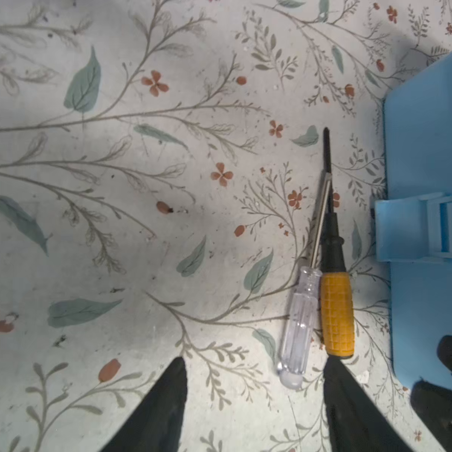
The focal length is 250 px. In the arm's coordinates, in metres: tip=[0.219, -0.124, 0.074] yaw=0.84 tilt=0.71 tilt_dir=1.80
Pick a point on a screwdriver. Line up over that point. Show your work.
Screwdriver: at (305, 298)
Spot straight below the gripper: (202, 326)
Offset right in the image ≈ 0.067 m
Offset up in the image ≈ 0.013 m
Image right, in the arm's axes = (cos(yaw), sin(yaw)) = (cos(0.84), sin(0.84)) = (0.667, 0.745)
Image up, in the arm's axes = (-sin(yaw), cos(yaw)) = (-0.745, 0.667)
Move = offset right × image right + offset up × image up = 0.067 × (0.667, 0.745) + 0.013 × (-0.745, 0.667) = (0.035, 0.059) m
New position = tip + move = (0.219, -0.124) + (0.035, 0.059) = (0.254, -0.065) m
Length of the move = √(0.035² + 0.059²) = 0.069 m
Lined up already (within 0.02 m)? 0.069 ≥ 0.02, so no
